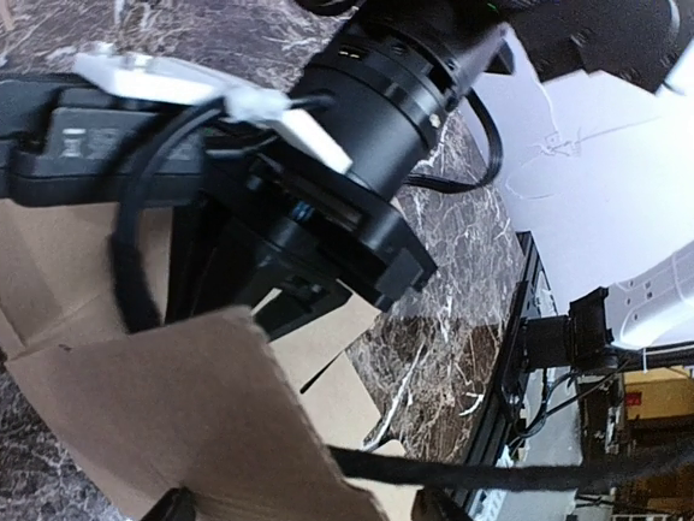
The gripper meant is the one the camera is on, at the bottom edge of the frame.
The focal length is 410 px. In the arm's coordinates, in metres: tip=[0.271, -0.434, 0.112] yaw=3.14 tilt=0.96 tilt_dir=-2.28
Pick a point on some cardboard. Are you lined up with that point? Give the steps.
Cardboard: at (190, 403)
Where the gripper would land if lowered vertically: (158, 459)
Error right in the picture ≈ -0.037 m (as if seen from straight overhead; perspective puts the point's pixel right of the landing spot)
Error up in the picture ≈ 0.027 m
Picture right, in the arm's axes = (cos(yaw), sin(yaw)) = (cos(3.14), sin(3.14)) = (-1.000, 0.002)
Picture up, in the arm's axes = (-sin(yaw), cos(yaw)) = (-0.002, -1.000)
Move = error right × picture right + error up × picture up = -0.037 × (-1.000, 0.002) + 0.027 × (-0.002, -1.000) = (0.037, -0.027) m
Target = tip + move = (0.271, -0.434) + (0.037, -0.027) = (0.308, -0.461) m
Distance to move = √(0.037² + (-0.027)²) = 0.046 m
Lined up (within 0.02 m)? 0.046 ≥ 0.02, so no
